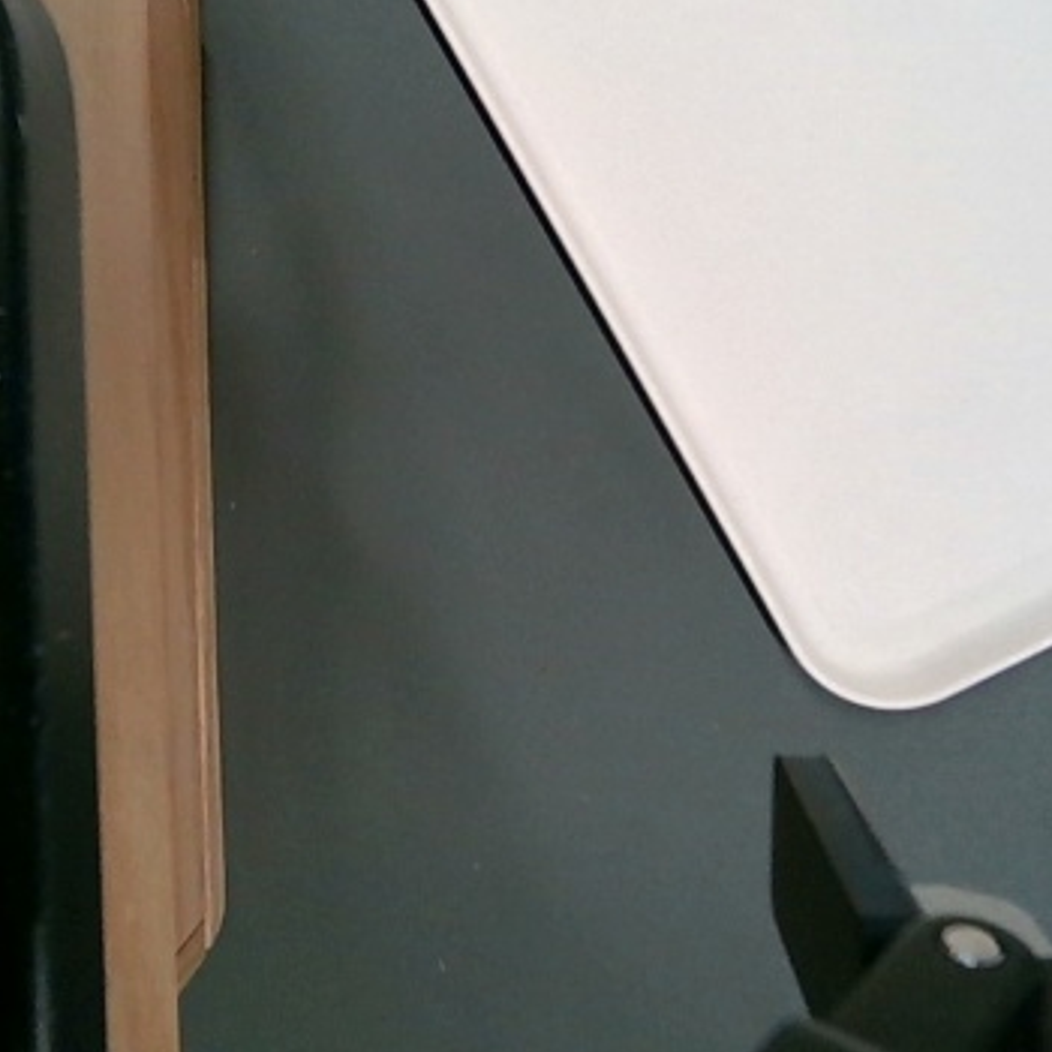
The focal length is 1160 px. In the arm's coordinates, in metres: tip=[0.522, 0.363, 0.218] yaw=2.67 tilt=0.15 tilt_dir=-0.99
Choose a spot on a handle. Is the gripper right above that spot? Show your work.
Handle: at (22, 557)
Where the gripper would land: (560, 502)
Error right in the picture ≈ -0.030 m
Error up in the picture ≈ 0.039 m (measured in the arm's xy plane; from this camera angle, the point appears below the landing spot)
Picture right, in the arm's axes = (cos(yaw), sin(yaw)) = (cos(2.67), sin(2.67)) = (-0.891, 0.454)
Picture up, in the arm's axes = (-sin(yaw), cos(yaw)) = (-0.454, -0.891)
Move = error right × picture right + error up × picture up = -0.030 × (-0.891, 0.454) + 0.039 × (-0.454, -0.891) = (0.009, -0.048) m
New position = tip + move = (0.522, 0.363) + (0.009, -0.048) = (0.531, 0.315) m
Distance to move = √(0.009² + (-0.048)²) = 0.049 m
Lined up (within 0.02 m)? 0.049 ≥ 0.02, so no
